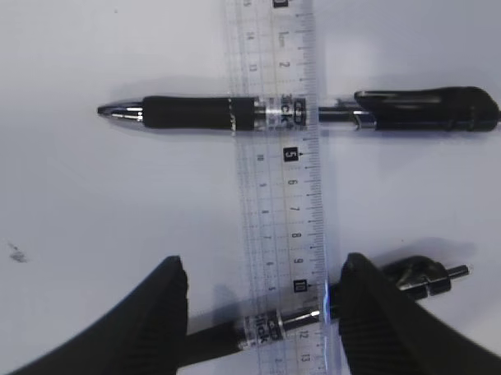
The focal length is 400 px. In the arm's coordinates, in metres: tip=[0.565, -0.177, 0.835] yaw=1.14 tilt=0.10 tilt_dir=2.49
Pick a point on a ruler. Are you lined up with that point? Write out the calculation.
Ruler: pixel (269, 32)
Going straight down, the gripper lands at: (257, 227)
Error right in the image ≈ 0.004 m
Error up in the image ≈ 0.067 m
Image right, in the arm's axes = (cos(yaw), sin(yaw)) = (cos(1.14), sin(1.14)) = (0.418, 0.909)
Image up, in the arm's axes = (-sin(yaw), cos(yaw)) = (-0.909, 0.418)
Move = error right * image right + error up * image up = 0.004 * (0.418, 0.909) + 0.067 * (-0.909, 0.418) = (-0.059, 0.032) m
New position = tip + move = (0.565, -0.177) + (-0.059, 0.032) = (0.506, -0.145) m
Distance to move = sqrt((-0.059)^2 + 0.032^2) = 0.067 m
Lined up (within 0.02 m)? 0.067 >= 0.02, so no
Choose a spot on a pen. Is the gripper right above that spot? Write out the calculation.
Pen: pixel (456, 108)
Going straight down, the gripper lands at: (257, 227)
Error right in the image ≈ 0.069 m
Error up in the image ≈ 0.042 m
Image right, in the arm's axes = (cos(yaw), sin(yaw)) = (cos(1.14), sin(1.14)) = (0.418, 0.909)
Image up, in the arm's axes = (-sin(yaw), cos(yaw)) = (-0.909, 0.418)
Move = error right * image right + error up * image up = 0.069 * (0.418, 0.909) + 0.042 * (-0.909, 0.418) = (-0.009, 0.080) m
New position = tip + move = (0.565, -0.177) + (-0.009, 0.080) = (0.556, -0.097) m
Distance to move = sqrt((-0.009)^2 + 0.080^2) = 0.081 m
Lined up (within 0.02 m)? 0.081 >= 0.02, so no
